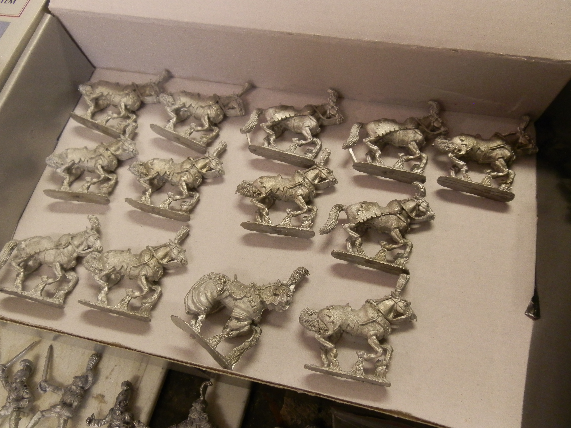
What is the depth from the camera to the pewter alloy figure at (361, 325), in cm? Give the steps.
Edge pixels: (298, 320), (416, 320)
True size across the view ≈ 5.0 cm
Size in pixels = 416 − 298 = 118 px
Focal length ≈ 460 px
Distance = focal length × true size / size in pixels = 460 × 5.0 / 118 = 19.5 cm
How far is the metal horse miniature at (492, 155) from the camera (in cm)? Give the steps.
Edge pixels: (434, 146), (536, 146)
True size across the view ≈ 5.0 cm
Size in pixels = 536 − 434 = 102 px
Distance = focal length × true size / size in pixels = 460 × 5.0 / 102 = 22.5 cm
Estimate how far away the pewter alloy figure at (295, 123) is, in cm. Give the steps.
Edge pixels: (248, 143), (343, 118)
True size across the view ≈ 5.2 cm
Size in pixels = √((343 − 248)² + (143 − 118)²) = 98 px
Distance = focal length × true size / size in pixels = 460 × 5.2 / 98 = 24.4 cm
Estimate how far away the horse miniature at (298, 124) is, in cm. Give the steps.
Edge pixels: (248, 145), (343, 120)
True size across the view ≈ 5.1 cm
Size in pixels = √((343 − 248)² + (145 − 120)²) = 98 px
Distance = focal length × true size / size in pixels = 460 × 5.1 / 98 = 23.9 cm
